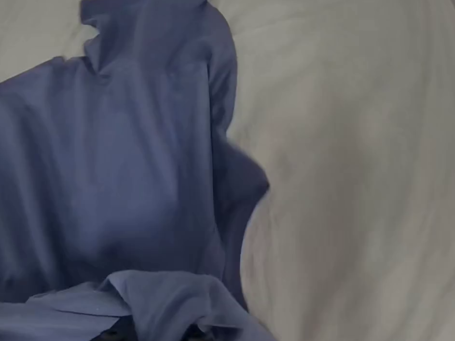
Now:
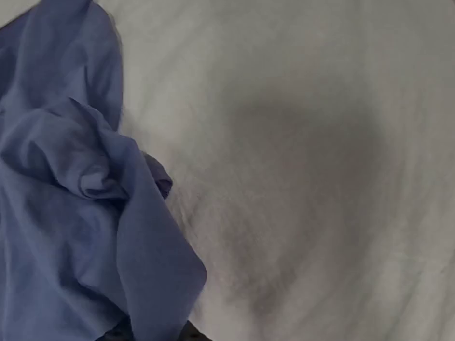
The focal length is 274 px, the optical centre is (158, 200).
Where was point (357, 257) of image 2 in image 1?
[383, 275]
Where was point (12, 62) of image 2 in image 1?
[123, 32]
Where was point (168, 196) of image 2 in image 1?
[262, 198]
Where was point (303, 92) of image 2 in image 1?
[373, 148]
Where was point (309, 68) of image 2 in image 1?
[380, 130]
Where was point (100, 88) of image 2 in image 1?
[215, 90]
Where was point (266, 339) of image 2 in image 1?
[311, 320]
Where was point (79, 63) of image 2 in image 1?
[200, 59]
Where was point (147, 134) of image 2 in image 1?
[252, 144]
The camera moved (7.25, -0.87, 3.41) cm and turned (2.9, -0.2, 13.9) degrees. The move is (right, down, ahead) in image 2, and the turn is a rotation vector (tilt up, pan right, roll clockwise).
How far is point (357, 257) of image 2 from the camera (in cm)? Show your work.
Match in image 1: (383, 275)
Lens distortion: too large to triangulate
Estimated depth: about 11.8 cm
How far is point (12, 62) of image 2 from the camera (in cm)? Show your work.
Match in image 1: (123, 32)
Lens distortion: too large to triangulate
Estimated depth: about 24.7 cm
